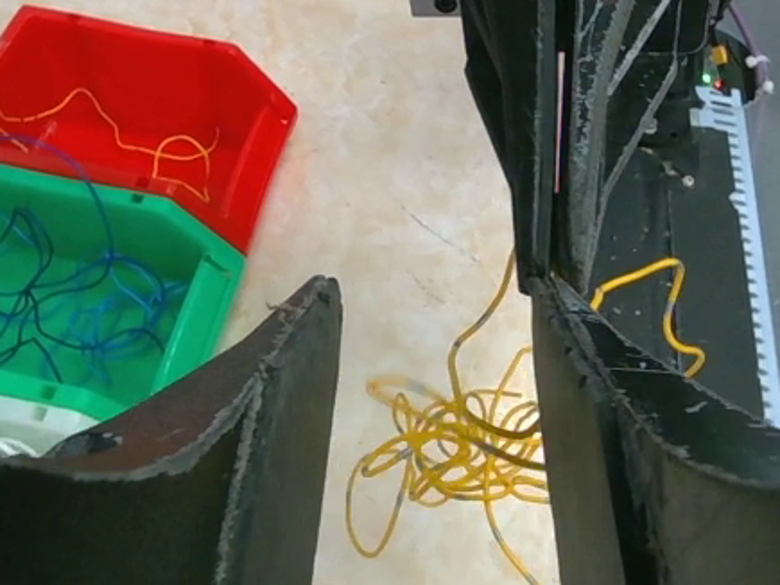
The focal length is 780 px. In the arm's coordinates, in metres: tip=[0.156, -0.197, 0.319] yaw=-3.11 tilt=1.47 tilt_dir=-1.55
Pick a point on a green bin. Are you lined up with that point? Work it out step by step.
Green bin: pixel (6, 288)
Where the gripper would land if lowered straight down: (401, 572)
Offset right in the image ≈ -0.233 m
Offset up in the image ≈ 0.141 m
Image right, in the arm's axes = (cos(yaw), sin(yaw)) = (cos(-3.11), sin(-3.11)) = (-1.000, -0.032)
Image up, in the arm's axes = (-sin(yaw), cos(yaw)) = (0.032, -1.000)
Move = offset right × image right + offset up × image up = -0.233 × (-1.000, -0.032) + 0.141 × (0.032, -1.000) = (0.238, -0.134) m
Target = tip + move = (0.156, -0.197) + (0.238, -0.134) = (0.394, -0.331) m
Distance to move = √(0.238² + (-0.134)²) = 0.273 m
Lined up (within 0.02 m)? 0.273 ≥ 0.02, so no
